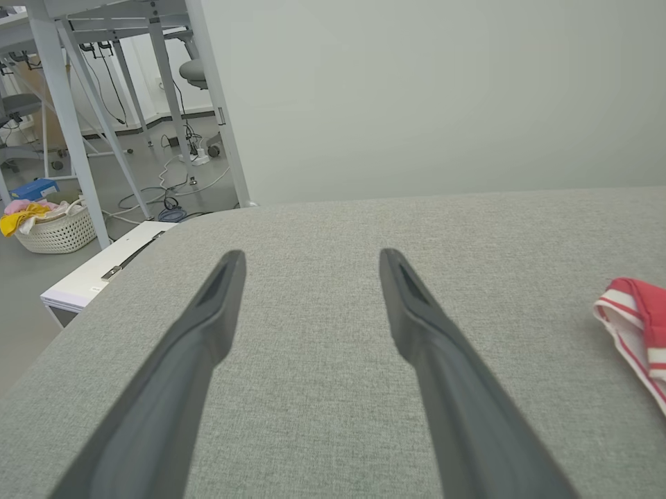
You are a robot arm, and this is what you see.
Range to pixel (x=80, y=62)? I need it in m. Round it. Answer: roughly 1.05 m
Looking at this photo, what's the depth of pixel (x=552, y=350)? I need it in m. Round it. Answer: roughly 0.24 m
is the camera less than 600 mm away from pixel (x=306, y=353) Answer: yep
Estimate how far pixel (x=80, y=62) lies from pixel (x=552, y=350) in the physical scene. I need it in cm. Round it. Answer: roughly 149 cm
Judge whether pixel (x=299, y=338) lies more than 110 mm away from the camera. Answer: yep
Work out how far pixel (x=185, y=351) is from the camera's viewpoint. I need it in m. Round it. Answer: roughly 0.07 m
